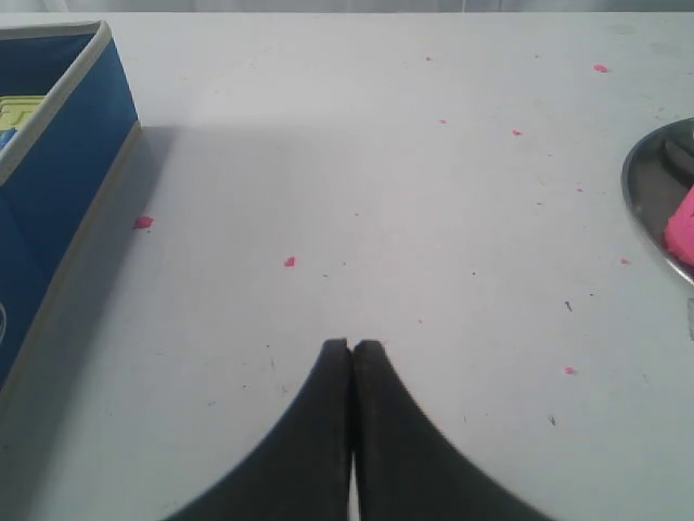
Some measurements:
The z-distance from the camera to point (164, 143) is 0.447 m.
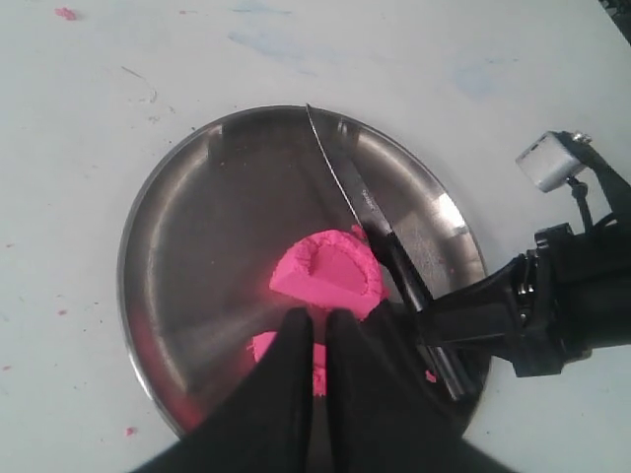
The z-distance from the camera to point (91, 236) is 0.296 m.
